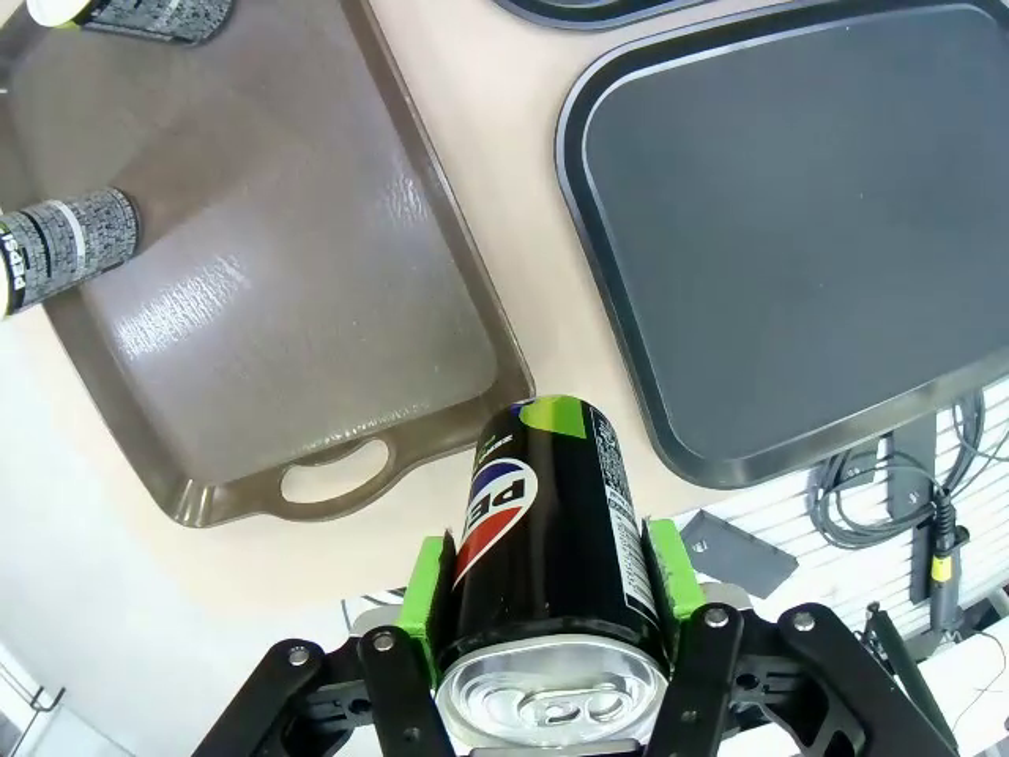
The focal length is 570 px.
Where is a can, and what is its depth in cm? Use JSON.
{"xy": [552, 661], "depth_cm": 9.9}
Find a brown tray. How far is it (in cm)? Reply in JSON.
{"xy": [306, 314], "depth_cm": 31.3}
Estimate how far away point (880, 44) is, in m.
0.23
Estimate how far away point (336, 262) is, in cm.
29.9
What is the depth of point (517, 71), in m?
0.26
